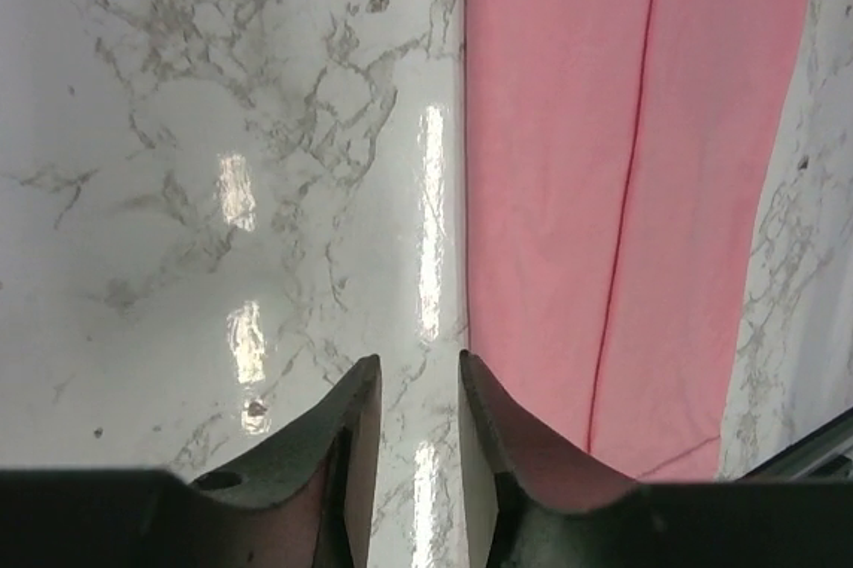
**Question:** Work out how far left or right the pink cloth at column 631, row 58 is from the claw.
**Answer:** Compared with the fingertips, the pink cloth at column 631, row 58 sits off to the side by 8.6cm right.

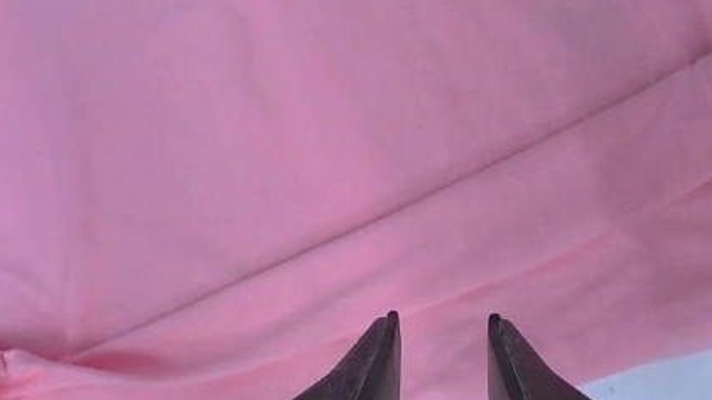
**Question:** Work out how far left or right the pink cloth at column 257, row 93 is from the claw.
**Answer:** Compared with the fingertips, the pink cloth at column 257, row 93 sits off to the side by 8.2cm left.

